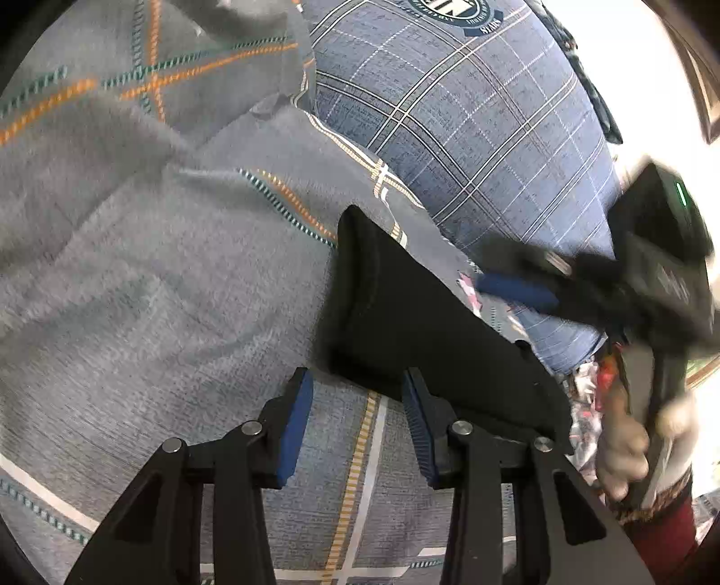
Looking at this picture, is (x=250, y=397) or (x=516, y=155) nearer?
(x=250, y=397)

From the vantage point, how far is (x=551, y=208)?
40.7 centimetres

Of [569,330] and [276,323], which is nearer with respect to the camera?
[276,323]

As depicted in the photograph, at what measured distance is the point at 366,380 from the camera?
0.477 ft

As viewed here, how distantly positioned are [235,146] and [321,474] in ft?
0.697

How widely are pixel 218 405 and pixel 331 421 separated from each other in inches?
2.20

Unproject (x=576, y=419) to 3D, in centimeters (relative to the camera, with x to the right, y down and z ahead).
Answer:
(68.9, 37.1, 61.1)

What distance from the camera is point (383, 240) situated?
18.8cm

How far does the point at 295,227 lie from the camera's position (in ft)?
0.554

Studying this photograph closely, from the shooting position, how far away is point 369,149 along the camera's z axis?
34.8 cm

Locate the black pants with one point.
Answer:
[428, 324]

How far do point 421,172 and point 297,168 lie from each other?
23.4 cm

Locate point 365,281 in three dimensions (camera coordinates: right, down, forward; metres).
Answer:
(0.004, -0.011, 0.159)

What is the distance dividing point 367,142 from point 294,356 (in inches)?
12.96

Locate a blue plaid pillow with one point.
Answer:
[473, 126]

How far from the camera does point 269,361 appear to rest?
0.119 metres

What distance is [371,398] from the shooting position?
149mm

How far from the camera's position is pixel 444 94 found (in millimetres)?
292

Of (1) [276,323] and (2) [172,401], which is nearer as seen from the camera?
(2) [172,401]

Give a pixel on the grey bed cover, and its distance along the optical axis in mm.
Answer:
[158,293], 93 mm
